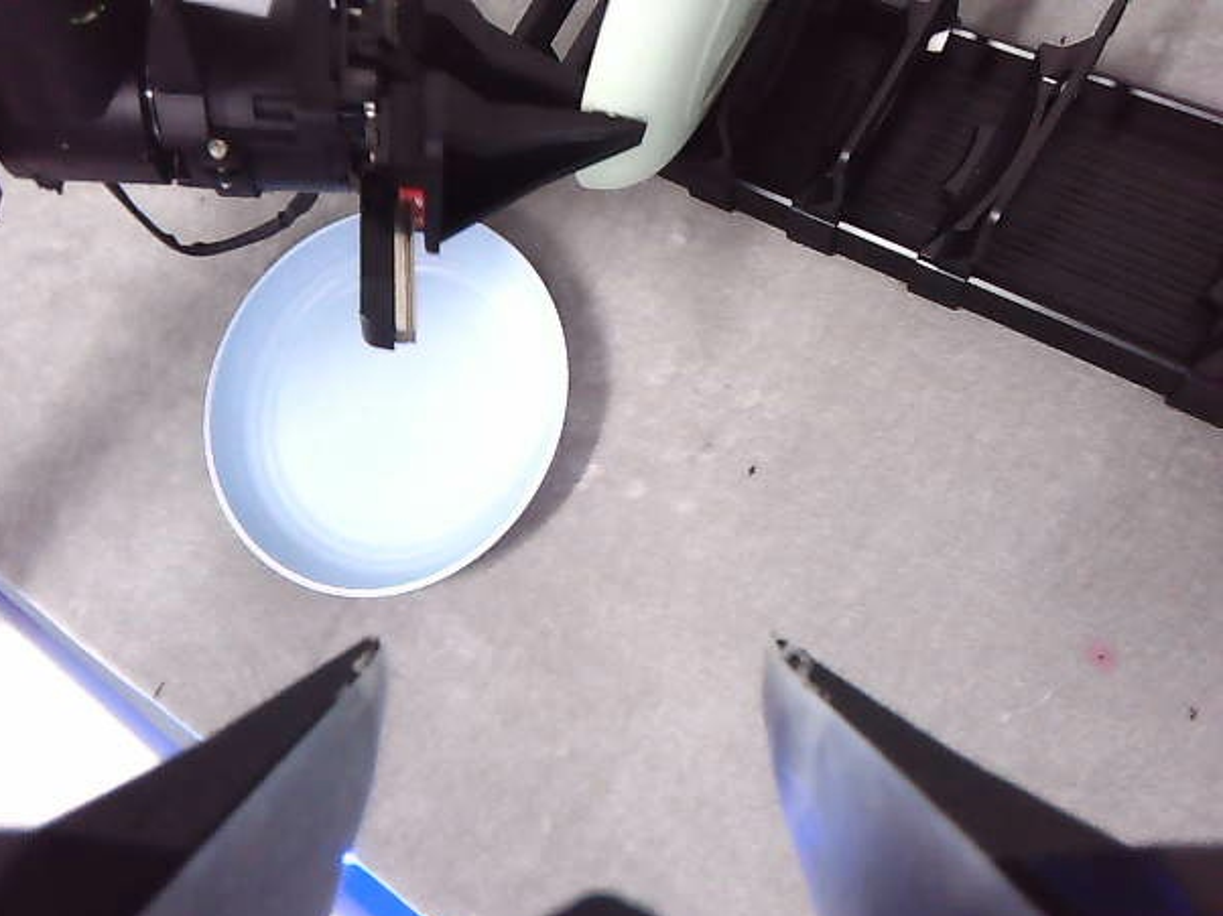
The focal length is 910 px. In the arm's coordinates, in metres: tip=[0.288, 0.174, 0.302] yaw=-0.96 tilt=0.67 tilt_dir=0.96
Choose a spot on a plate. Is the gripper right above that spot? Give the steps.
Plate: pixel (372, 468)
Where the gripper would land: (755, 702)
Gap right in the picture: about -0.191 m
Gap up in the picture: about 0.118 m
Picture right, in the arm's axes = (cos(yaw), sin(yaw)) = (cos(-0.96), sin(-0.96)) = (0.574, -0.819)
Picture up, in the arm's axes = (-sin(yaw), cos(yaw)) = (0.819, 0.574)
Move = gap right * picture right + gap up * picture up = -0.191 * (0.574, -0.819) + 0.118 * (0.819, 0.574) = (-0.013, 0.224) m
Target = tip + move = (0.288, 0.174) + (-0.013, 0.224) = (0.275, 0.398) m
Length of the move = sqrt((-0.013)^2 + 0.224^2) = 0.224 m
Lined up (within 0.02 m)? 0.224 >= 0.02, so no
